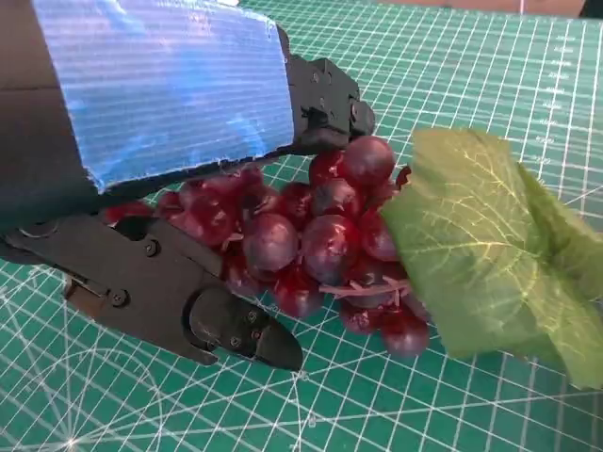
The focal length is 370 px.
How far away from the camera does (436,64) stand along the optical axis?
9.84 inches

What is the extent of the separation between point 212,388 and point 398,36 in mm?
271

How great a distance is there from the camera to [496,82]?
231 millimetres

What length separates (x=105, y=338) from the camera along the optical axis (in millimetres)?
166

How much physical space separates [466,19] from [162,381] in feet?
1.04

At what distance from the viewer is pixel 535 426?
0.398 feet

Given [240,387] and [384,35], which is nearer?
[240,387]

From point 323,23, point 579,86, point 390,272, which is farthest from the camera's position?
point 323,23

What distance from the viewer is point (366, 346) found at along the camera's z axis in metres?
0.14

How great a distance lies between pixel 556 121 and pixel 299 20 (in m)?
0.21

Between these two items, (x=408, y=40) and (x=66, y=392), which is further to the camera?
(x=408, y=40)

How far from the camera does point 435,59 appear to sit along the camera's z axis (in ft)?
0.83

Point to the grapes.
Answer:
[312, 245]

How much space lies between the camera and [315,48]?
10.99 inches

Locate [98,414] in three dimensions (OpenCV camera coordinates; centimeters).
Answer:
(-8.1, 7.5, 14.7)

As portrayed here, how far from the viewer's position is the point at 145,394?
14.8 centimetres

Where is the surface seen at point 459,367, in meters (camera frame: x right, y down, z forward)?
(0.059, 0.051, 0.135)

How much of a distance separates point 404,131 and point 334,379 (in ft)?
0.47
